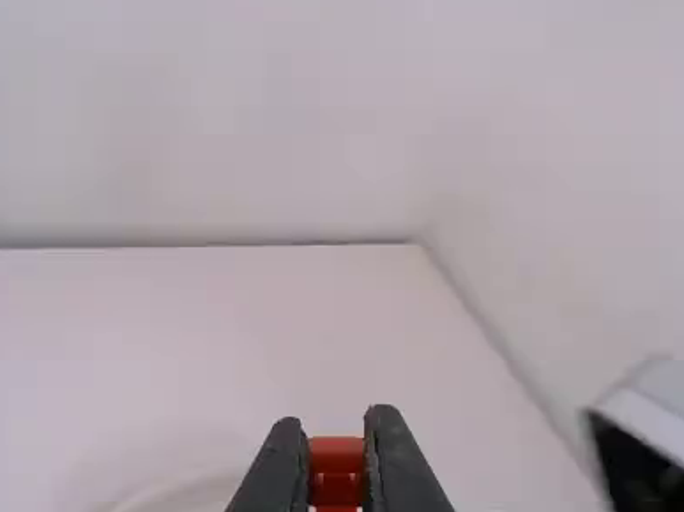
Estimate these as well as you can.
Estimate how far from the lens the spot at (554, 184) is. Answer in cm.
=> 97.9
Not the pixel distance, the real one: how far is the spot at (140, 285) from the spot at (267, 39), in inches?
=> 10.4
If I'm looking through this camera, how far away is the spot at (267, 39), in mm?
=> 585
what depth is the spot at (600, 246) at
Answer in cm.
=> 94.3
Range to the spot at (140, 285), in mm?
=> 667
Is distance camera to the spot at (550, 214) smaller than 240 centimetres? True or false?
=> True
